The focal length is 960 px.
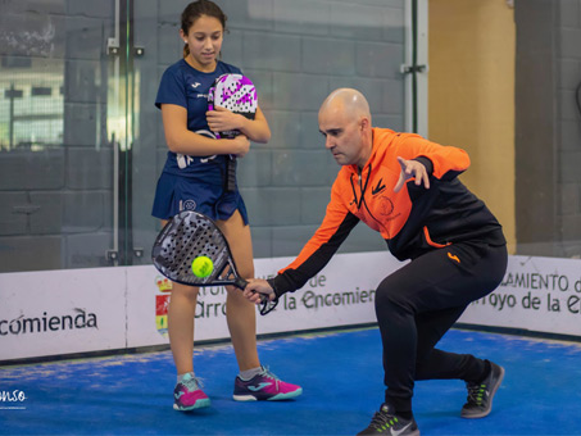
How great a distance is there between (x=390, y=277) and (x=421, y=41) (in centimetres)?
318

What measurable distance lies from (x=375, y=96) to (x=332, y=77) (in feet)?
1.13

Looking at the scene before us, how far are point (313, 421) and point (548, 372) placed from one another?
150cm

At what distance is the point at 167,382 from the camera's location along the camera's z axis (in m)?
4.36

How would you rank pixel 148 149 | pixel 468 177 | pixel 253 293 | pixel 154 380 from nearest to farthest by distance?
pixel 253 293 < pixel 154 380 < pixel 148 149 < pixel 468 177

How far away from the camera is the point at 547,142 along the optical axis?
20.1ft

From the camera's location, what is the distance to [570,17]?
593 centimetres

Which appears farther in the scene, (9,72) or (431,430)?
(9,72)

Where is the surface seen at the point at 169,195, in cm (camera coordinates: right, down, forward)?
(-49, -9, 388)

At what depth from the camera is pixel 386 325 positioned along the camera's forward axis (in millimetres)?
3322

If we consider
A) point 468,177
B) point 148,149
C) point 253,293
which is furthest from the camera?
point 468,177

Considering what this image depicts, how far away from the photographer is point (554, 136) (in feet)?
20.0

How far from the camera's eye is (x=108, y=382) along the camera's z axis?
4.34 meters

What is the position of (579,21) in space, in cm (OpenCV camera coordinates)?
(176, -120, 589)

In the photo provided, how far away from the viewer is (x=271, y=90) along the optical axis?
5.73 m

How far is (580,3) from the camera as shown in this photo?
5.89 m

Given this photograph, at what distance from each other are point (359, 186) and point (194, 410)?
3.79 ft

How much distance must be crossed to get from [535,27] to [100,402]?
3773mm

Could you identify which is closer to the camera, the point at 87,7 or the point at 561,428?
the point at 561,428

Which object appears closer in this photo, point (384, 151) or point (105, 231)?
point (384, 151)

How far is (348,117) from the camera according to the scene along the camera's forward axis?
3291 mm

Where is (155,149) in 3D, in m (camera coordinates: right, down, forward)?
(-0.74, -0.37, 5.24)

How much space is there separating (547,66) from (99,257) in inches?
121
